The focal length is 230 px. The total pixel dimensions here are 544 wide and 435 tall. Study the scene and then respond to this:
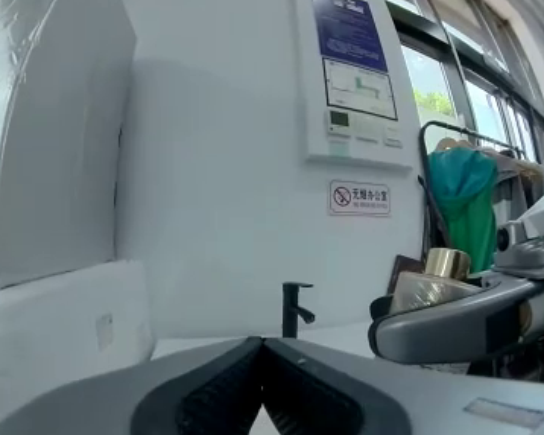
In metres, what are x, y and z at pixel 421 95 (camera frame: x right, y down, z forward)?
(1.054, -0.864, 1.374)

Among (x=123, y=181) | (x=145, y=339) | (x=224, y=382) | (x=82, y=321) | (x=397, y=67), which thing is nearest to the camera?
(x=224, y=382)

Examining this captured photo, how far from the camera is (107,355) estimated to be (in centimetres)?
29.8

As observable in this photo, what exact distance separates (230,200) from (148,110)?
14.63 inches

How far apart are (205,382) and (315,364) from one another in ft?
0.133

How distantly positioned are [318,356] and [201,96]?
744 millimetres

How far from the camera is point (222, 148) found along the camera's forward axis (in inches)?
25.42

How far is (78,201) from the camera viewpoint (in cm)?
34.1

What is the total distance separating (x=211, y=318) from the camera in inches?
23.26

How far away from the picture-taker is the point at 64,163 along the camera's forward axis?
295mm

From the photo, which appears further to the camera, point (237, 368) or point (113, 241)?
point (113, 241)

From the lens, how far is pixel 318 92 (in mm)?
704

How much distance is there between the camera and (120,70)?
474mm

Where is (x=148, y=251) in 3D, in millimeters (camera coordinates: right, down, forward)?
(-334, 91, 564)

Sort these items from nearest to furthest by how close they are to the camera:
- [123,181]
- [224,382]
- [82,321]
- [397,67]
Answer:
[224,382] < [82,321] < [123,181] < [397,67]

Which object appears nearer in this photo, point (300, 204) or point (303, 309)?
point (303, 309)

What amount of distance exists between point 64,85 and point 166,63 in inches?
17.92

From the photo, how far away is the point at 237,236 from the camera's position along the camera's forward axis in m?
0.633

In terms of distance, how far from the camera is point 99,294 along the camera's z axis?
316mm

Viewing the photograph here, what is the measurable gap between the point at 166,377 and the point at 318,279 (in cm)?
66.2

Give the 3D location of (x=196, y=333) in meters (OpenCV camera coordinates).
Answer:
(-0.208, 0.326, 0.575)

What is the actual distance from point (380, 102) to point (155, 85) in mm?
767

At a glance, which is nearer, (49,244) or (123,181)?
(49,244)
